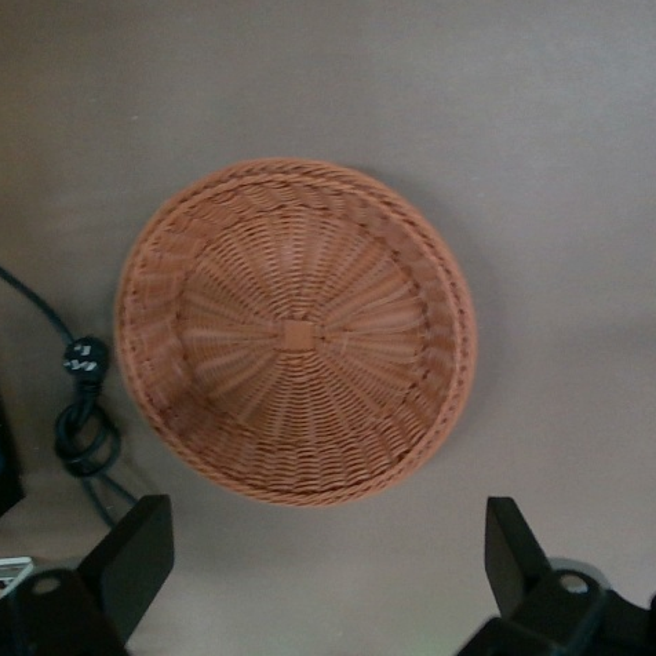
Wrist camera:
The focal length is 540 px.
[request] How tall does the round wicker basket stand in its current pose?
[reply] It's 0.059m tall.
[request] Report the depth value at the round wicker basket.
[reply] Looks like 0.468m.
